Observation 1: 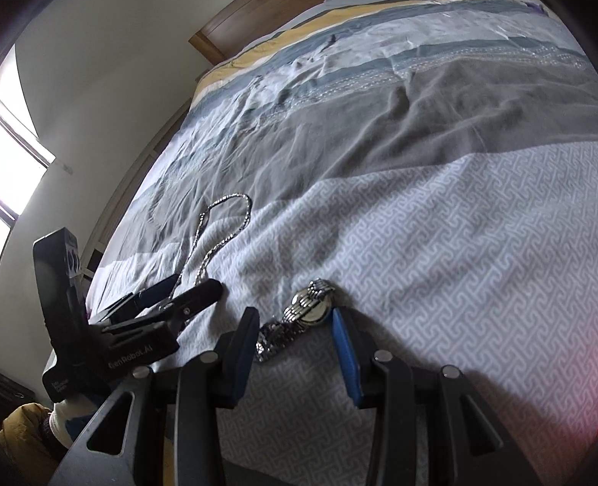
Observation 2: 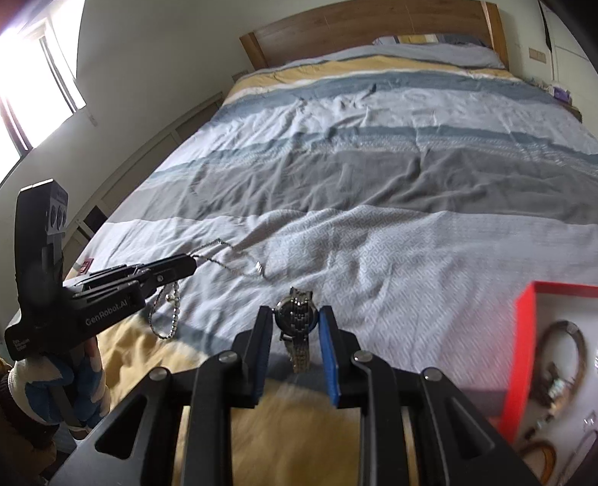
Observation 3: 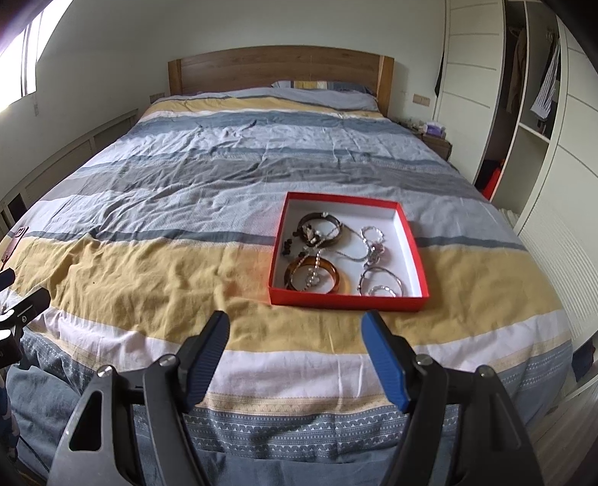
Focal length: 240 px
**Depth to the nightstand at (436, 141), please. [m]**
Around 1.474 m.

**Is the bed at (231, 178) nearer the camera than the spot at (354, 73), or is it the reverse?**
The bed at (231, 178).

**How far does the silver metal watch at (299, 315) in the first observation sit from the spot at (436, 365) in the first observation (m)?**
Around 0.069 m.

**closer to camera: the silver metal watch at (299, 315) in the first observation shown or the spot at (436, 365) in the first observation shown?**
The spot at (436, 365) in the first observation shown.

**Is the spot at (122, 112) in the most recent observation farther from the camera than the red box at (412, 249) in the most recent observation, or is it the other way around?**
The spot at (122, 112) in the most recent observation.

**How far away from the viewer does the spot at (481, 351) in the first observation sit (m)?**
Around 0.062 m.

